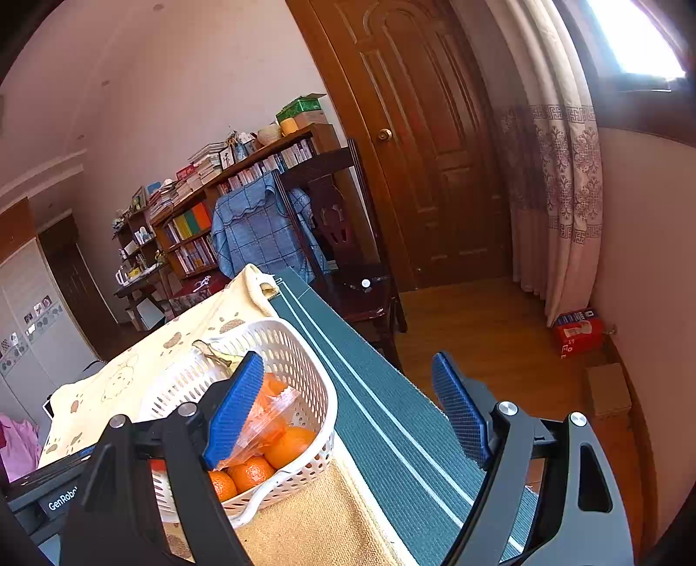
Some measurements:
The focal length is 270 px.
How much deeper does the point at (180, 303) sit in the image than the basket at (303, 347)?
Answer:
143.3 cm
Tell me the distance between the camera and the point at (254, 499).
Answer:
9.1 cm
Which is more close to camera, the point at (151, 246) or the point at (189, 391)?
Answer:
the point at (189, 391)
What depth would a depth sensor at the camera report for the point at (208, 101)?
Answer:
134.1 cm
